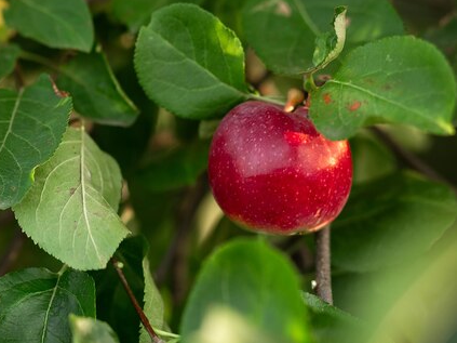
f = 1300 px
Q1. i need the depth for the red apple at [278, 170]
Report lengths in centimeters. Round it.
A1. Close to 60 centimeters.

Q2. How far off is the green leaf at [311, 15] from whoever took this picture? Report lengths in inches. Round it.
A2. Looks like 28 inches.

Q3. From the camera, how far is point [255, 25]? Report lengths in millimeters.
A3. About 704 millimeters.

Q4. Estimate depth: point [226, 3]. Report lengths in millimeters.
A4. Close to 788 millimeters.

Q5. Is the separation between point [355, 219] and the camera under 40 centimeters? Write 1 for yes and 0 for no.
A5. 0

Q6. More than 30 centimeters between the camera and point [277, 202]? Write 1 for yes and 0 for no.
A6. 1

